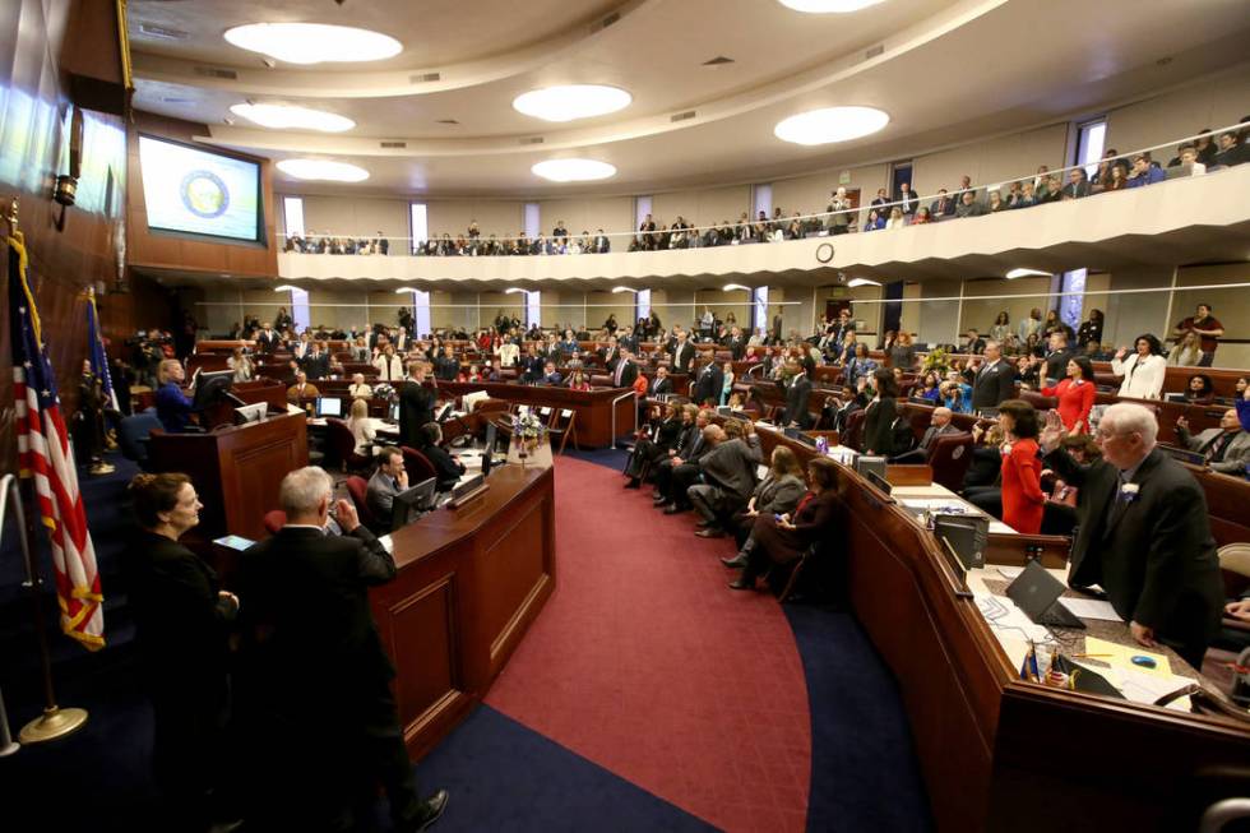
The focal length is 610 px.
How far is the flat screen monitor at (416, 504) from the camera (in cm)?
387.5
